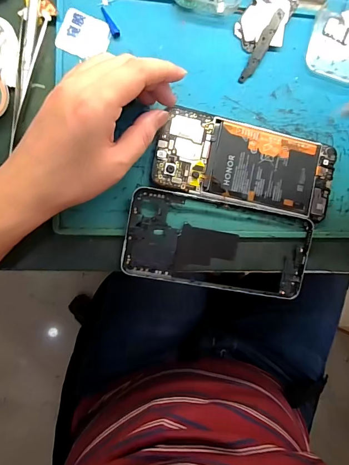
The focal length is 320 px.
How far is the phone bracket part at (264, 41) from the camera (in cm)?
29.5
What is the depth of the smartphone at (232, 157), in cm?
29.1
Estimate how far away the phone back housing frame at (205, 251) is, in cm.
29.1
